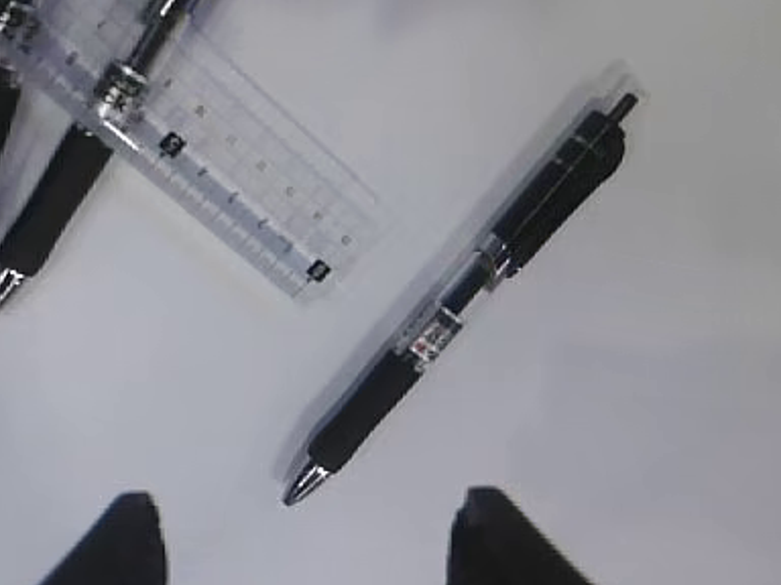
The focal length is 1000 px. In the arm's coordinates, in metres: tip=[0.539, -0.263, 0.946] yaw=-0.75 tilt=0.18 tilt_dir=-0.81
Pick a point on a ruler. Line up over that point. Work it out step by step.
Ruler: at (253, 204)
Going straight down, the gripper lands at: (186, 171)
Gap right in the image ≈ 0.017 m
Gap up in the image ≈ -0.010 m
Image right, in the arm's axes = (cos(yaw), sin(yaw)) = (cos(-0.75), sin(-0.75)) = (0.732, -0.682)
Image up, in the arm's axes = (-sin(yaw), cos(yaw)) = (0.682, 0.732)
Move = gap right * image right + gap up * image up = 0.017 * (0.732, -0.682) + (-0.010) * (0.682, 0.732) = (0.006, -0.019) m
Target = tip + move = (0.539, -0.263) + (0.006, -0.019) = (0.545, -0.282) m
Length of the move = sqrt(0.006^2 + (-0.019)^2) = 0.01992 m
Already lined up (within 0.02 m)? 0.01992 < 0.02, so yes
